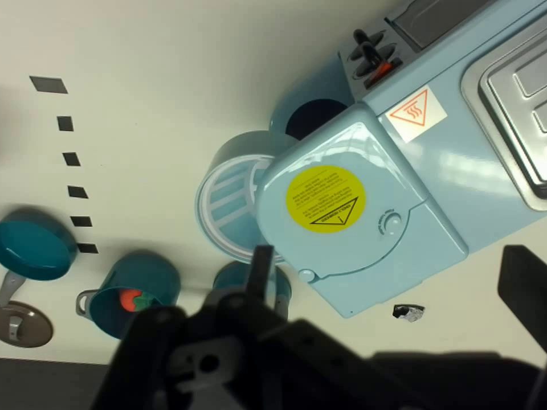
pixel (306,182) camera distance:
0.331 metres
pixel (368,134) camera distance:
0.305 metres
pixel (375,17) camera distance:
0.449 metres
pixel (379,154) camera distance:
0.312 metres
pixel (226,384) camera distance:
0.117 metres
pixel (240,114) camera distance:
0.520 metres
